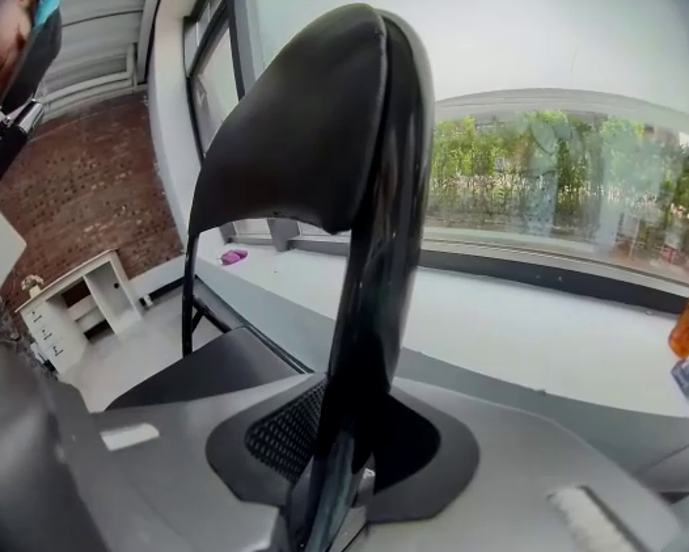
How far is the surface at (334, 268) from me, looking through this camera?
Roughly 25.2 in.
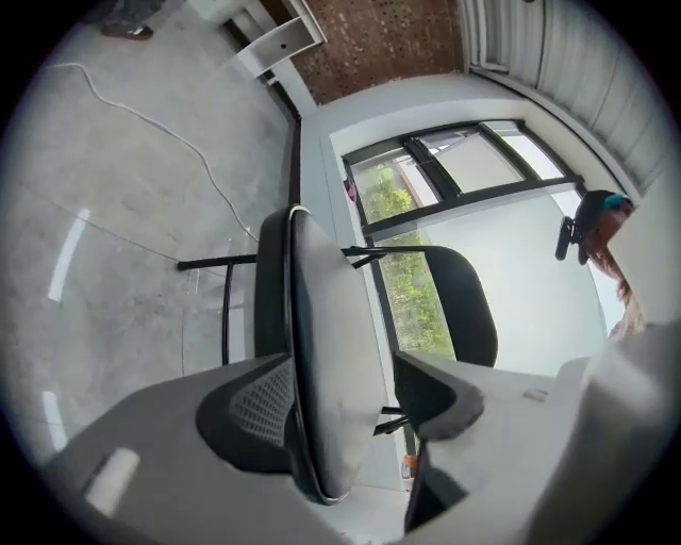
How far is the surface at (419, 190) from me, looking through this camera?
Roughly 44.6 in.
